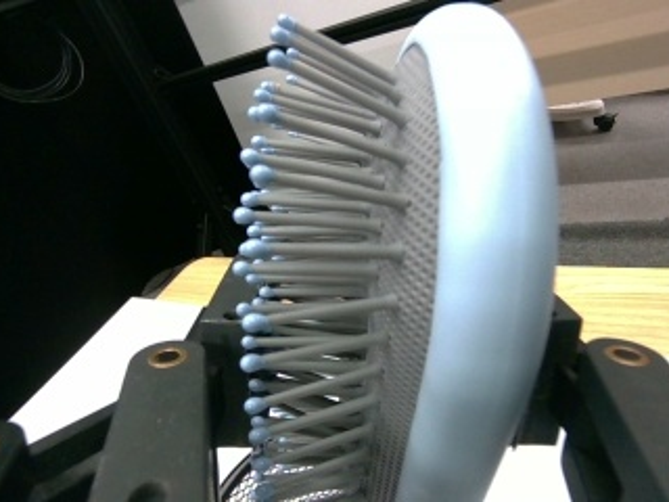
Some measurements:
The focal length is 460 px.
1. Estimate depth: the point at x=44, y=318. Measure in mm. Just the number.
1214
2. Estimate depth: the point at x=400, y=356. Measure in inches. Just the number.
2.6
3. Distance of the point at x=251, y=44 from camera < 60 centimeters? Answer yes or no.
no
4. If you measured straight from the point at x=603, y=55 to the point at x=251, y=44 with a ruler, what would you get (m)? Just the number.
0.943
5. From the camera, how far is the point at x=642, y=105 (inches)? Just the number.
63.8
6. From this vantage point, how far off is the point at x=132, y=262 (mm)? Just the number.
1402
